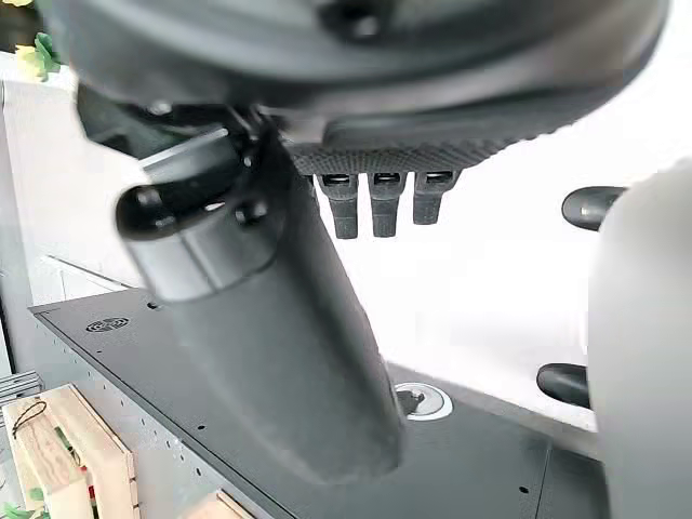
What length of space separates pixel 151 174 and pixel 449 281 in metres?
0.607

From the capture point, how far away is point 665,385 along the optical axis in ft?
0.501

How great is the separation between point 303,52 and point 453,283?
0.609m

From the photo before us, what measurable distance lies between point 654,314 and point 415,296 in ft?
1.617

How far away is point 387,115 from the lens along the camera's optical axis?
0.200 ft

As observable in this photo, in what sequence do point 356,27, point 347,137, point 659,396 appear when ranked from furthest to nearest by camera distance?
point 659,396
point 347,137
point 356,27

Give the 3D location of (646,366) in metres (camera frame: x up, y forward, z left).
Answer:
(-0.050, 0.162, -0.153)

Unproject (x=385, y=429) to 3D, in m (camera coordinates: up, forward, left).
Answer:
(-0.040, 0.080, -0.011)

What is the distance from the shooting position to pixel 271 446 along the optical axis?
0.073 meters

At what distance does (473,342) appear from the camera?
0.613m

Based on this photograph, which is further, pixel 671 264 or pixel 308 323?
pixel 671 264

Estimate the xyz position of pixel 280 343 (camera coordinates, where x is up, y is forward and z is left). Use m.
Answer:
(-0.014, 0.060, 0.012)

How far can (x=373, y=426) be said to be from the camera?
77 mm

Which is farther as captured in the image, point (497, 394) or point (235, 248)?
point (497, 394)

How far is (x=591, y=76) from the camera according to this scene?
0.187 ft

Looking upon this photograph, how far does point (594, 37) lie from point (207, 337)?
83mm

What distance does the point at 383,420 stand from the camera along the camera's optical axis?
3.13 inches

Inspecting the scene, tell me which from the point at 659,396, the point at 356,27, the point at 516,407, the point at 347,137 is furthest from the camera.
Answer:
the point at 516,407

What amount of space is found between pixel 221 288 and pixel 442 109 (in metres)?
0.051

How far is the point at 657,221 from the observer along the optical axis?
0.178 meters

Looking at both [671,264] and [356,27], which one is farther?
[671,264]

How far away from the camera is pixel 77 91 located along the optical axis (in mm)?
55

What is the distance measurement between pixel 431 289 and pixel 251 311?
0.612m
